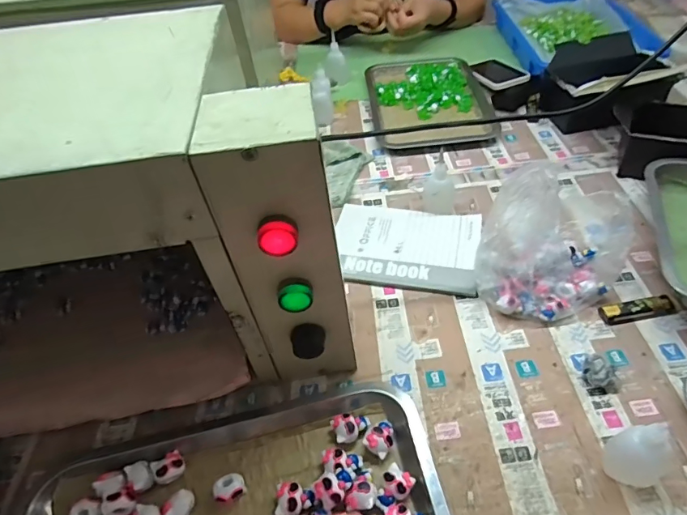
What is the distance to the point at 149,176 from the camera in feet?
0.976

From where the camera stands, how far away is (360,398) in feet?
1.526

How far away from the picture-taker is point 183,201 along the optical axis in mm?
311

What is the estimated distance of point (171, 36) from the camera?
1.401 ft

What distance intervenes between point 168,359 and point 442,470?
0.304m

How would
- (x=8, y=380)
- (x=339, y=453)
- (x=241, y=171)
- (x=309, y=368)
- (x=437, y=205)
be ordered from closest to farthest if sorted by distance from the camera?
1. (x=241, y=171)
2. (x=339, y=453)
3. (x=309, y=368)
4. (x=8, y=380)
5. (x=437, y=205)

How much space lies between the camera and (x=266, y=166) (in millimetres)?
297

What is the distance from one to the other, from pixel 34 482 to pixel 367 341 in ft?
1.103

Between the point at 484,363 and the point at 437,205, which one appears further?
the point at 437,205

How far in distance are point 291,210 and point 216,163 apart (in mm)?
60

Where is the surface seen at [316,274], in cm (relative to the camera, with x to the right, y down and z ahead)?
(-2.1, 1.4, 37.7)

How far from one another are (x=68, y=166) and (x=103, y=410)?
287 mm

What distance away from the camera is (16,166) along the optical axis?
294 millimetres

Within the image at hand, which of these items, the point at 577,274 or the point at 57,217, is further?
the point at 577,274

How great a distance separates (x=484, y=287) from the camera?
0.519 m

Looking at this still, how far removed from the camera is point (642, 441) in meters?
0.343

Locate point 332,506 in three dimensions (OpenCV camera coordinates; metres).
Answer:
(-0.008, 0.205, 0.377)

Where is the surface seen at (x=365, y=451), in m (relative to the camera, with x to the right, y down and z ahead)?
(0.021, 0.176, 0.414)

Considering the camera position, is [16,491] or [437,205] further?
[437,205]

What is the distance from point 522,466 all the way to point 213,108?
15.41 inches

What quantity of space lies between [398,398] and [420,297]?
14.6 centimetres

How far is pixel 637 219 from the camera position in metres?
0.592

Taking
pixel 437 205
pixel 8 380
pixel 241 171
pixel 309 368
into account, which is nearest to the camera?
pixel 241 171
